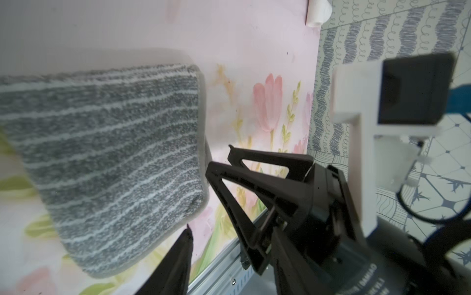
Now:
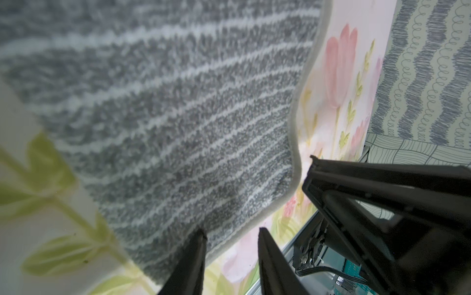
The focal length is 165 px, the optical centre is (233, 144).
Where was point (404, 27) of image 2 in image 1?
[327, 71]
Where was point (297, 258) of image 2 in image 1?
[243, 253]
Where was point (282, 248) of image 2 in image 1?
[227, 245]
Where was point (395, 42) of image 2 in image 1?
[322, 82]
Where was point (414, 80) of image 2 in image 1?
hidden
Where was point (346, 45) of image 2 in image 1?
[272, 87]
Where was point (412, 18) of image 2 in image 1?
[331, 66]
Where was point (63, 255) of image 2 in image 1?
[50, 226]
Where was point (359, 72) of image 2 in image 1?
[288, 105]
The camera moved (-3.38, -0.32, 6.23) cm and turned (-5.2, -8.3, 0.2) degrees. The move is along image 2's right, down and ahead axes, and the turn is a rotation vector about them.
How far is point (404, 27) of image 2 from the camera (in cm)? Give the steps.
Same point in image 1: (327, 71)
Lens distortion: small, but non-square pixels can throw off triangulation
Depth by eye ≈ 37.0 cm
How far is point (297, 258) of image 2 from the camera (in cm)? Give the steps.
Same point in image 1: (243, 253)
Lens distortion: small, but non-square pixels can throw off triangulation
Depth by eye ≈ 25.2 cm
